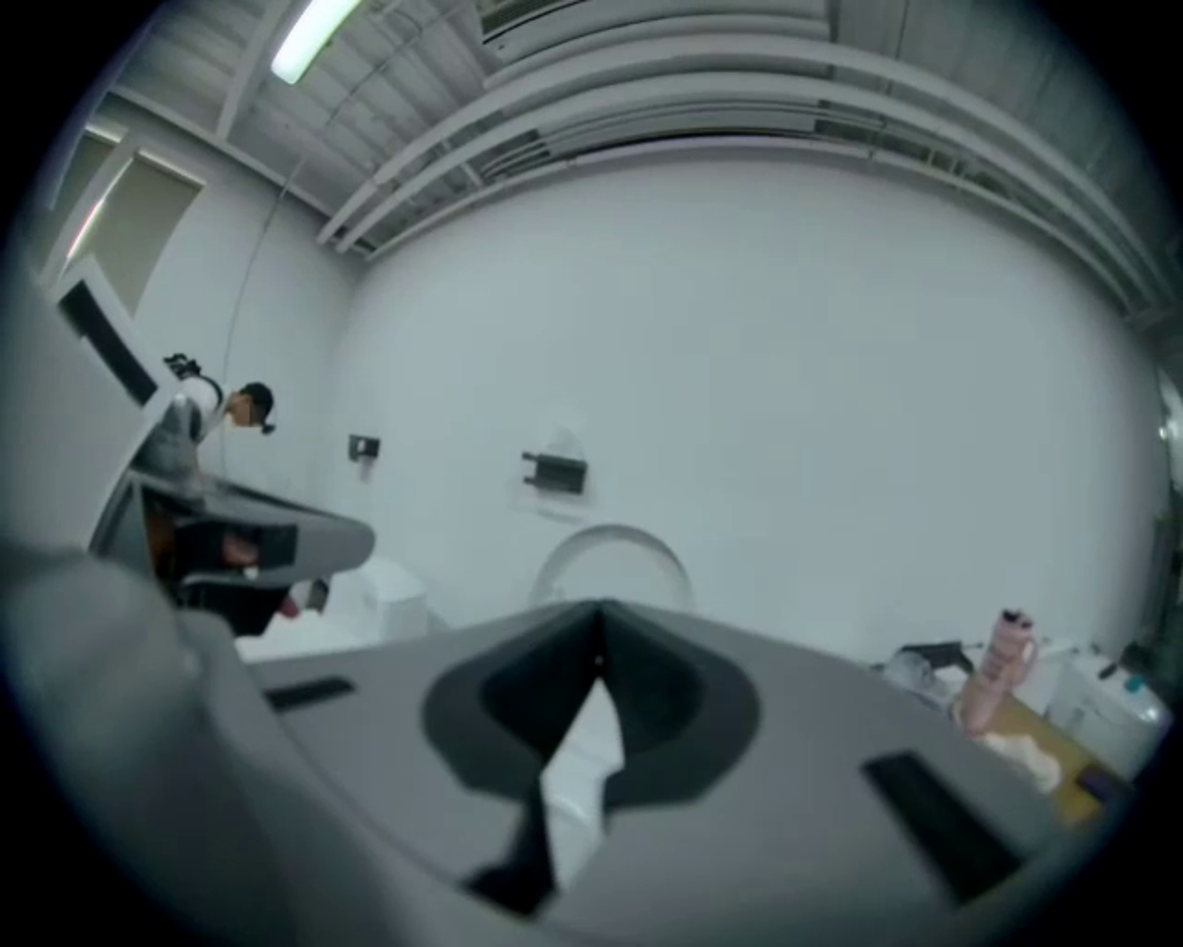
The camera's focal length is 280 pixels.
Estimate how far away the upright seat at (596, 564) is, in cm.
59.4
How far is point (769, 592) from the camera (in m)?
0.60
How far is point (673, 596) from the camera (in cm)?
51.8
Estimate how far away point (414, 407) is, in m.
1.13
